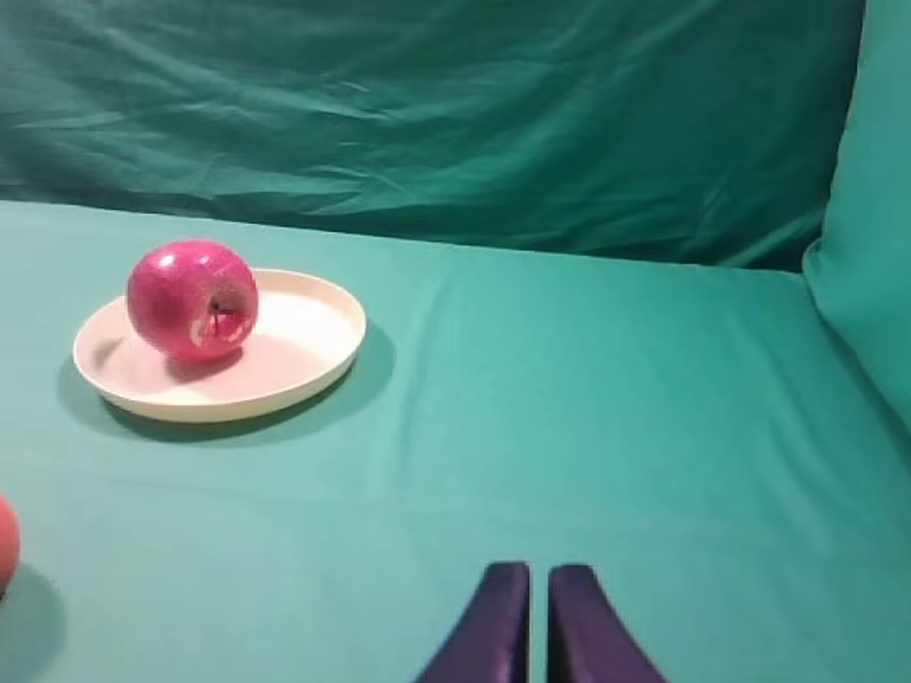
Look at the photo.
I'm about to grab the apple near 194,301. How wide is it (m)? 0.081
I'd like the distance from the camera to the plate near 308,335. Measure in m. 0.604
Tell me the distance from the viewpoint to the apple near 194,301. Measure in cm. 52.1
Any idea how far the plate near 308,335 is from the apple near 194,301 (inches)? 3.8
